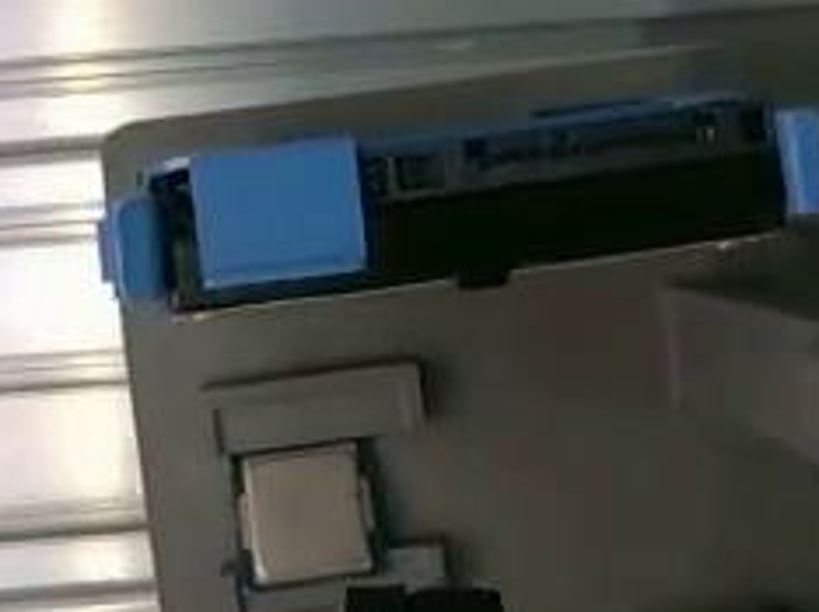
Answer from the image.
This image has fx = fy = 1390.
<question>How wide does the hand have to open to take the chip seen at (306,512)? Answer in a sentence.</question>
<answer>The estimated width of the chip seen at (306,512) is 3.4 cm.</answer>
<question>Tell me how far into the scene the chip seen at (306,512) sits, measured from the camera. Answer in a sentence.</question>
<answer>The camera is separated from the chip seen at (306,512) by 35.7 cm.</answer>
